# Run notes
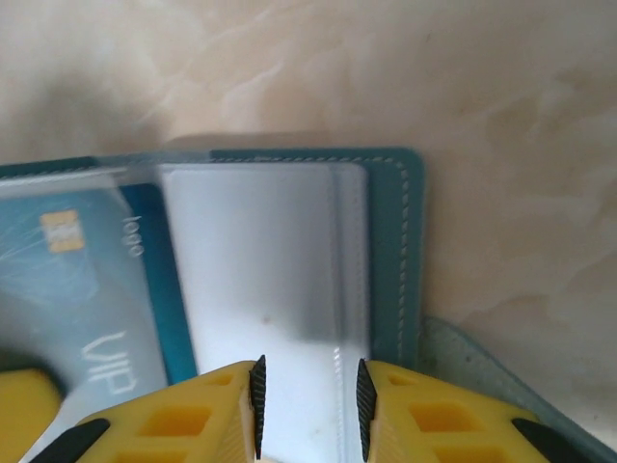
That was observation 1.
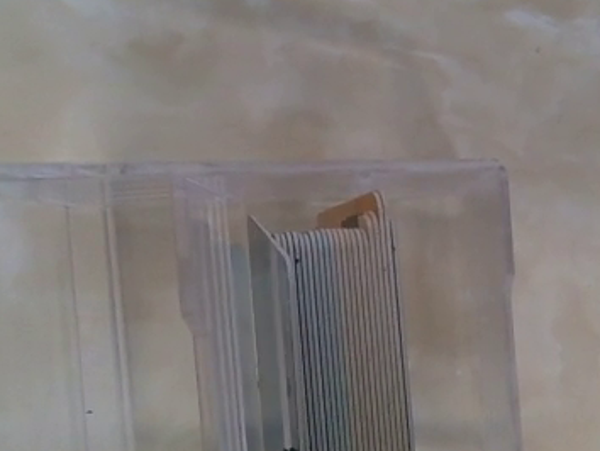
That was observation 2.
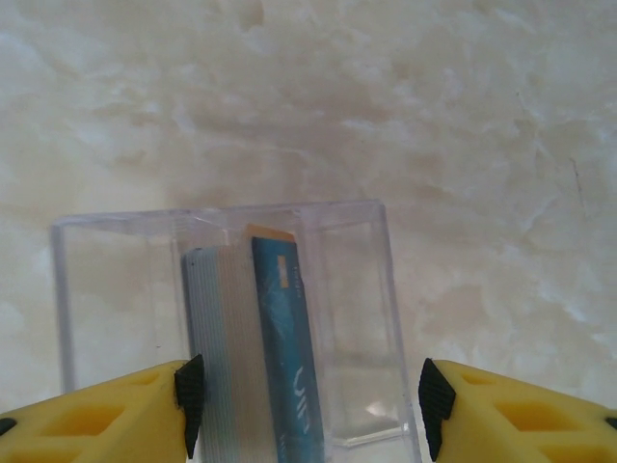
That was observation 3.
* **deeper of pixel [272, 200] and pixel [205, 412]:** pixel [272, 200]
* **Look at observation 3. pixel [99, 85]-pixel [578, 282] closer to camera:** pixel [99, 85]
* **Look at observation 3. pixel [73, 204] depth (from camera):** 0.155 m
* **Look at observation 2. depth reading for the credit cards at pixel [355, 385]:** 0.095 m
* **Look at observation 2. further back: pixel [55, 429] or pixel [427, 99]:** pixel [427, 99]
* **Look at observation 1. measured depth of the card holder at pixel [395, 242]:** 0.092 m
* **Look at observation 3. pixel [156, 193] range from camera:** 0.163 m
